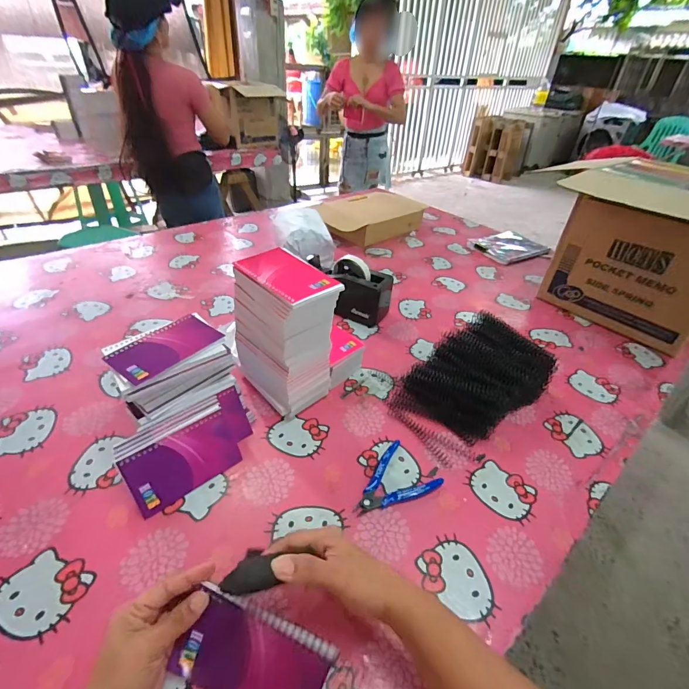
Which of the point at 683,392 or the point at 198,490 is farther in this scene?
the point at 683,392

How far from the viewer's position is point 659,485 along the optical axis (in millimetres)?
1420

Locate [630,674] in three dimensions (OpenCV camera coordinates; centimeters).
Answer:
(78.4, 90.3, 101.7)

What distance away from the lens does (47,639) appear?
0.350 metres

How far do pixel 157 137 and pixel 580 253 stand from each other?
63.08 inches

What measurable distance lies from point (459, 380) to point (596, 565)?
1.140 metres

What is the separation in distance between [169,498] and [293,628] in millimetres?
228

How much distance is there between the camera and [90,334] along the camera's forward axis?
70.0cm

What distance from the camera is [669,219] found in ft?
2.233

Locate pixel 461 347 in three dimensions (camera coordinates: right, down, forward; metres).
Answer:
(0.201, 0.005, 0.636)

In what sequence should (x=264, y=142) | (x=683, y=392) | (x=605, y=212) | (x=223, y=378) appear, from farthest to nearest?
1. (x=264, y=142)
2. (x=683, y=392)
3. (x=605, y=212)
4. (x=223, y=378)

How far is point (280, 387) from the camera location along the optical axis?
21.01 inches

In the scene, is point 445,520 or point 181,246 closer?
point 445,520

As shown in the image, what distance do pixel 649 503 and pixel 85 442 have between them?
178.0 cm

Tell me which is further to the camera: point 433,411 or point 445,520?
point 433,411

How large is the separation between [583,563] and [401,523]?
1.171 meters

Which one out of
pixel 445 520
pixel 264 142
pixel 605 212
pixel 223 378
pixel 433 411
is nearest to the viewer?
pixel 445 520

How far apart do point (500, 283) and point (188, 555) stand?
90.1cm

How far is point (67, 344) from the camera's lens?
2.220 feet

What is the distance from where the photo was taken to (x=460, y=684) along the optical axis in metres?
0.277

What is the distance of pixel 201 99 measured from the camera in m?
1.534

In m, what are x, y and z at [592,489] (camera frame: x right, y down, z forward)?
(0.344, 0.201, 0.515)

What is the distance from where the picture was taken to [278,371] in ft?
1.716
